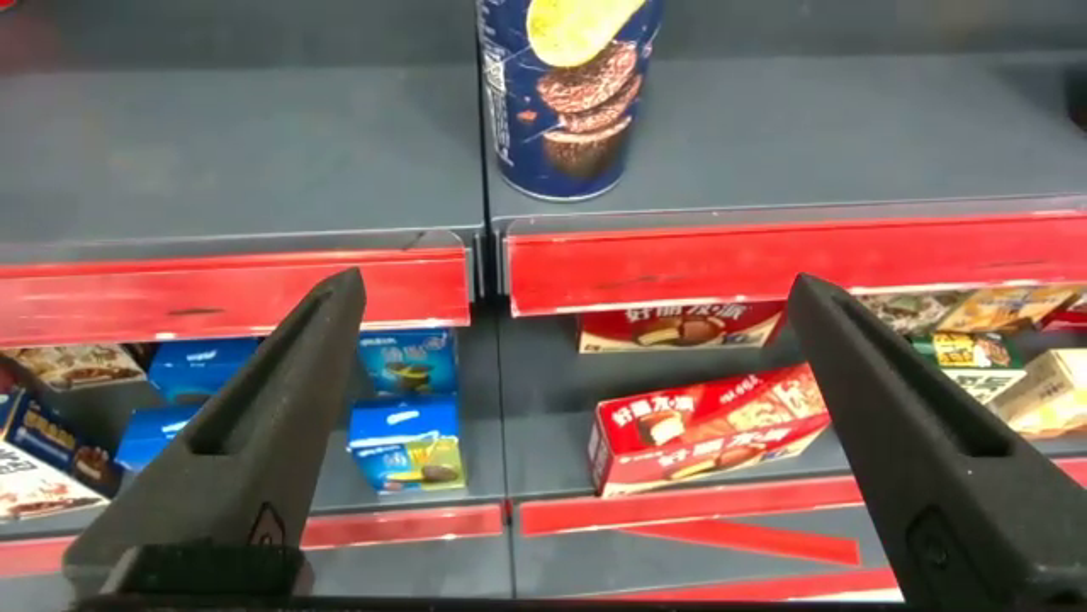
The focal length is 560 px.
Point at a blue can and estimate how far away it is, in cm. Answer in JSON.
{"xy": [568, 48], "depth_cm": 21.2}
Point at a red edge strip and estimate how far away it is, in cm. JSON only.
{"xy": [459, 521], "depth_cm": 54.7}
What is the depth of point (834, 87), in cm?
32.3
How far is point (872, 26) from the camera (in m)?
0.36
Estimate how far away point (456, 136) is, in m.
0.29
